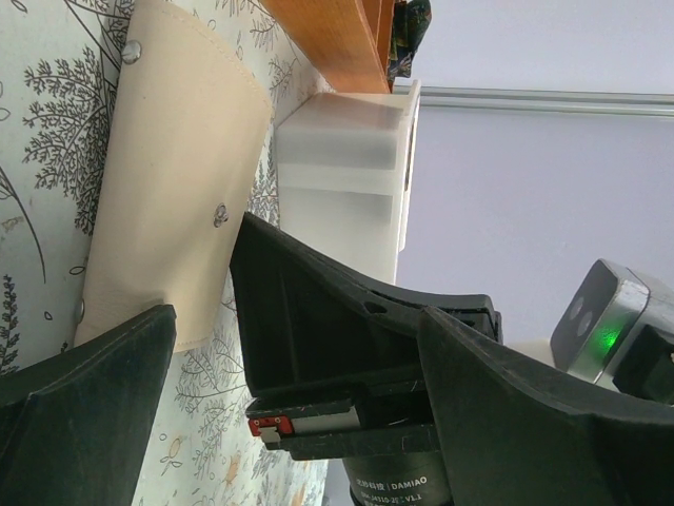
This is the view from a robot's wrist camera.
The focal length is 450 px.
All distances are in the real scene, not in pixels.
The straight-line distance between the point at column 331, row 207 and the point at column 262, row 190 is 4.5cm.
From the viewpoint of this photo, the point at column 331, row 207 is 28.1cm away.
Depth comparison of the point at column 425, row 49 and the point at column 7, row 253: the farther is the point at column 425, row 49.
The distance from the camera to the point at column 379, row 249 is 28.4cm.
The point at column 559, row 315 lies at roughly 75.0cm from the camera.
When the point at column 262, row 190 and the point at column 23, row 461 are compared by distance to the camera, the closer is the point at column 23, row 461.
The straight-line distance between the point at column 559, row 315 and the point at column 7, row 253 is 78.8cm.
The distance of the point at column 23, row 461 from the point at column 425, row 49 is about 80.0cm.
